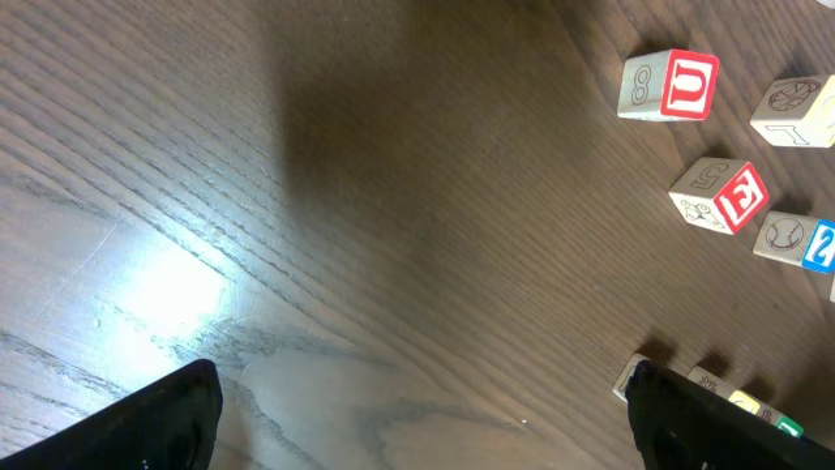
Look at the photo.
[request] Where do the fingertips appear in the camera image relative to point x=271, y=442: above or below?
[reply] above
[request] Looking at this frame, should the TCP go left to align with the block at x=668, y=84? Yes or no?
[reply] no
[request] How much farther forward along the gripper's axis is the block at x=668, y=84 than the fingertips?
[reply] around 5.6 inches
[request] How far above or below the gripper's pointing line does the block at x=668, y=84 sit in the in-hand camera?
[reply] 1.9 inches up
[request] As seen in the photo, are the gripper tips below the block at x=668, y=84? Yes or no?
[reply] yes
